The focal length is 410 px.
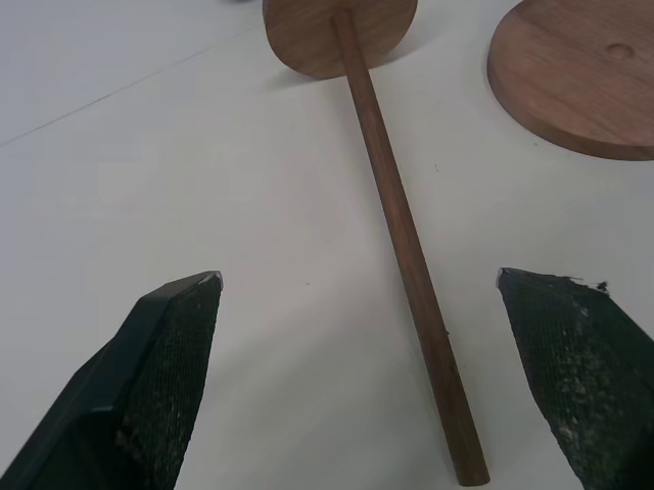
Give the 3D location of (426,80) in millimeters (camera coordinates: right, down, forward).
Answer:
(63, -105, 252)

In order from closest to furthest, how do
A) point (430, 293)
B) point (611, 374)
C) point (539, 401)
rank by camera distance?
point (611, 374)
point (539, 401)
point (430, 293)

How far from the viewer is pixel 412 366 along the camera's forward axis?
0.171 metres

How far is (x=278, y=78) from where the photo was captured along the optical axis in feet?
0.904

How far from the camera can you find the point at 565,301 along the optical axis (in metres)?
0.075

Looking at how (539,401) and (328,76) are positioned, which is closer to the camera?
(539,401)

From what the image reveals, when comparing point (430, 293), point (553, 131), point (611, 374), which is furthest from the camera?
point (553, 131)

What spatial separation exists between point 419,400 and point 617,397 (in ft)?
0.362

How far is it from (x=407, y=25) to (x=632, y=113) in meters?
0.131

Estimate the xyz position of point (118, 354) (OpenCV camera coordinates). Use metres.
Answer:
(-0.033, 0.017, 0.063)

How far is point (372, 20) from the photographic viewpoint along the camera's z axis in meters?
0.229

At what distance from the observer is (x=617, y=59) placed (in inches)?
8.85

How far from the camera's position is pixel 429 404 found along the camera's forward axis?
16.4cm

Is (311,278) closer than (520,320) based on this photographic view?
No

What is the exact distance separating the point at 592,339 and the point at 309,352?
126 mm

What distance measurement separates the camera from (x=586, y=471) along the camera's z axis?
0.070m

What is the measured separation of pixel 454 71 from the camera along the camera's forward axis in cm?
25.3

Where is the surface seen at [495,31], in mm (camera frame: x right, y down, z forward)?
(108, -139, 255)

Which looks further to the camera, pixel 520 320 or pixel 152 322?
pixel 520 320

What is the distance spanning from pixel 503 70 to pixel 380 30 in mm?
76

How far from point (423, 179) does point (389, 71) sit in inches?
3.51

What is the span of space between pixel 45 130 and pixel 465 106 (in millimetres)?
300

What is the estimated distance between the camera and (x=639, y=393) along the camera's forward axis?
0.192 feet
